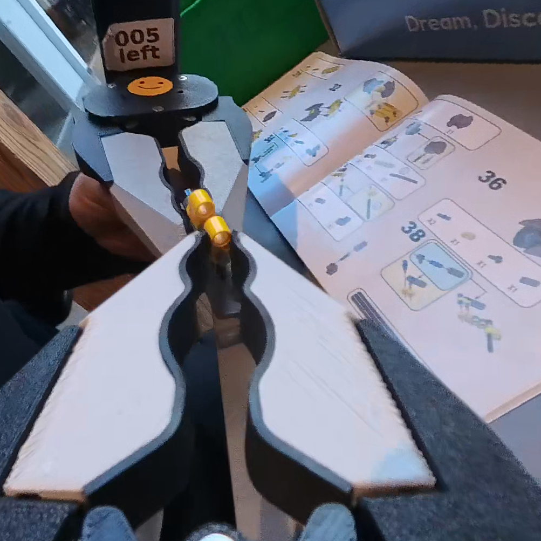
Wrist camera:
how far away is the spot at pixel (301, 105) from the camera in this shot
(Unit: centimetres) Answer in JSON.
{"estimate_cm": 36}
From where the camera stands, is the spot at pixel (0, 257) or the spot at pixel (13, 472) closer? Answer in JSON.
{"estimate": "spot at pixel (13, 472)"}
From the spot at pixel (411, 216), how far is the spot at pixel (342, 384)? (Unit: centimetres) Answer in JSON.
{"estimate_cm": 17}
what is distance of the spot at pixel (218, 164) to the camera
(Unit: centimetres) Answer in JSON.
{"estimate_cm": 20}
which is deeper the spot at pixel (59, 235) or the spot at pixel (342, 384)
Answer in JSON.
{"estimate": "spot at pixel (59, 235)"}
How far is the spot at pixel (59, 235) located from the spot at pixel (218, 164)? (Unit: centimetres) Answer in JSON.
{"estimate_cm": 20}
the camera and the spot at pixel (411, 216) less than 50 cm apart? Answer in JSON.
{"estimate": true}
